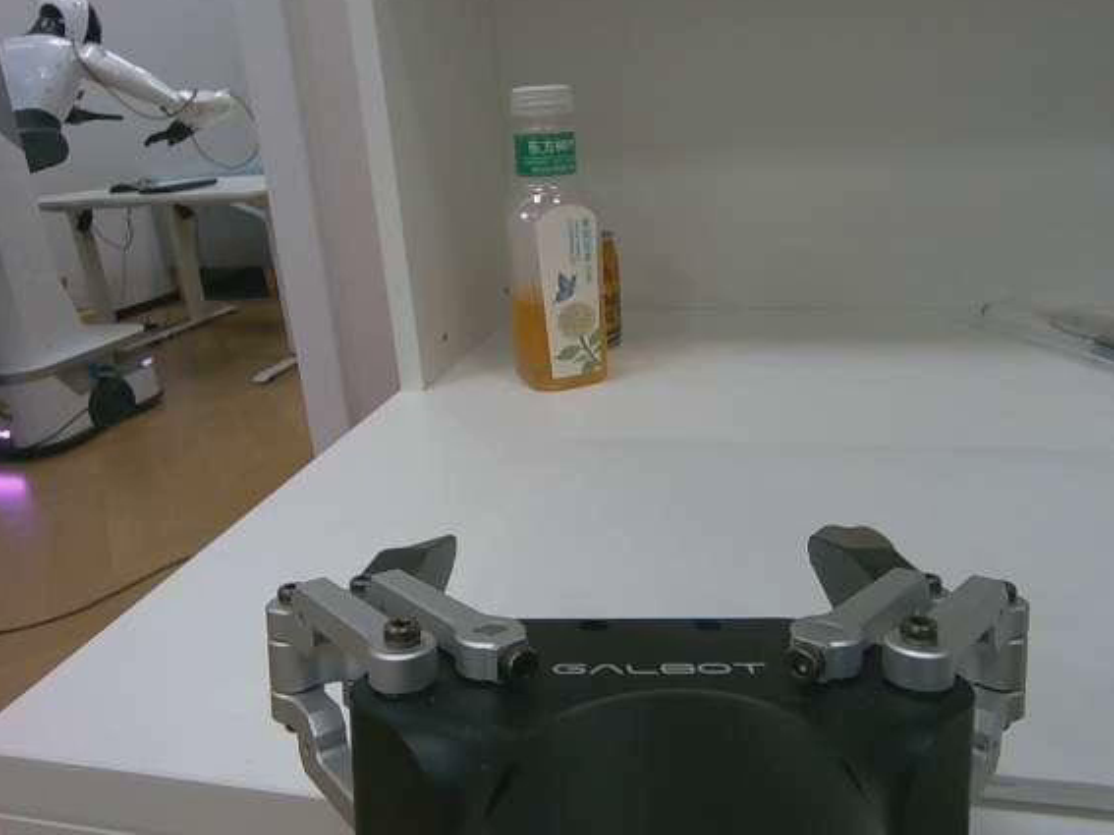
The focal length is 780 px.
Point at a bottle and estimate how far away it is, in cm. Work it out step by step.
Position in the image: (555, 230)
Edges: (544, 87), (562, 387)
Span in the image = sqrt((562 - 544)**2 + (387 - 87)**2) = 301 px
Actual span ~ 20.0 cm
Distance from the camera = focal length * actual span / span in the image = 780 * 20.0 / 301 = 51.8 cm
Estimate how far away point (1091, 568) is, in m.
0.303
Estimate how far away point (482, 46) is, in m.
0.671
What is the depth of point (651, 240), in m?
0.732
